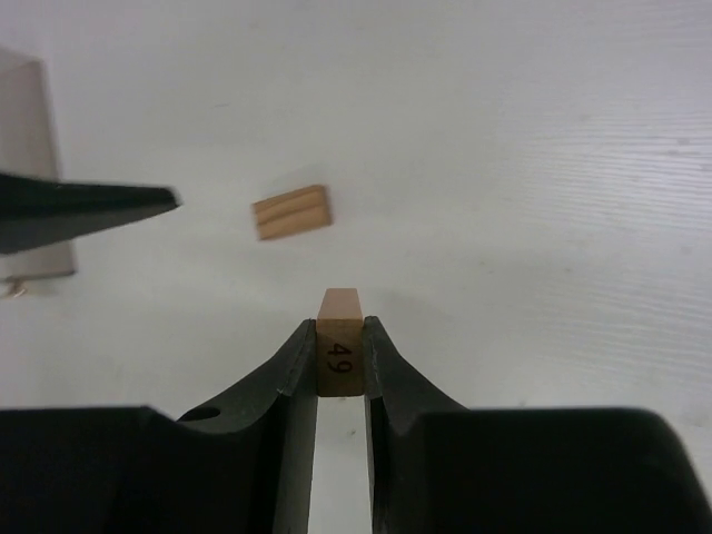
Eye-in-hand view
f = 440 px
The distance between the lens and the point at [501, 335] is 282 millimeters.
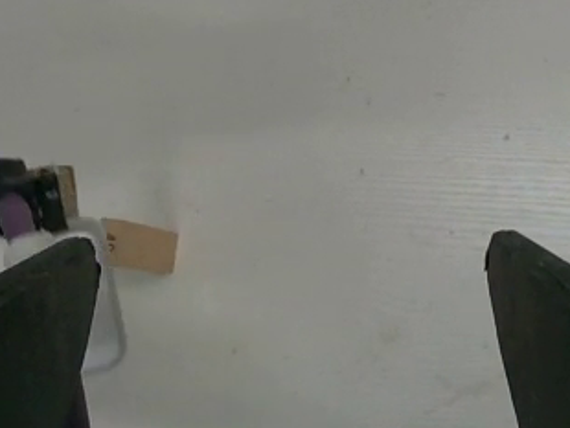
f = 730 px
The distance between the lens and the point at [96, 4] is 490 millimeters.
